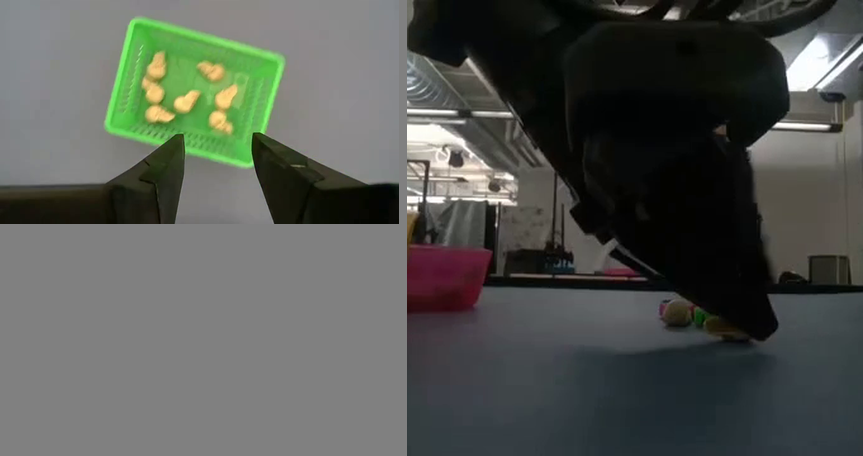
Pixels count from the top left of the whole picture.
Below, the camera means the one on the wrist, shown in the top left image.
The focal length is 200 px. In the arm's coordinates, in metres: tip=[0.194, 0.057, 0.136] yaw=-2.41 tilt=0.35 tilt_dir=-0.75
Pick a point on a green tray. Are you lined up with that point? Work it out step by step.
Green tray: pixel (194, 93)
Where the gripper would land: (209, 127)
Gap right in the image ≈ -0.018 m
Gap up in the image ≈ 0.039 m
Image right, in the arm's axes = (cos(yaw), sin(yaw)) = (cos(-2.41), sin(-2.41)) = (-0.744, -0.668)
Image up, in the arm's axes = (-sin(yaw), cos(yaw)) = (0.668, -0.744)
Move = gap right × image right + gap up × image up = -0.018 × (-0.744, -0.668) + 0.039 × (0.668, -0.744) = (0.039, -0.017) m
New position = tip + move = (0.194, 0.057) + (0.039, -0.017) = (0.233, 0.040) m
Distance to move = √(0.039² + (-0.017)²) = 0.043 m
Lined up (within 0.02 m)? 0.043 ≥ 0.02, so no
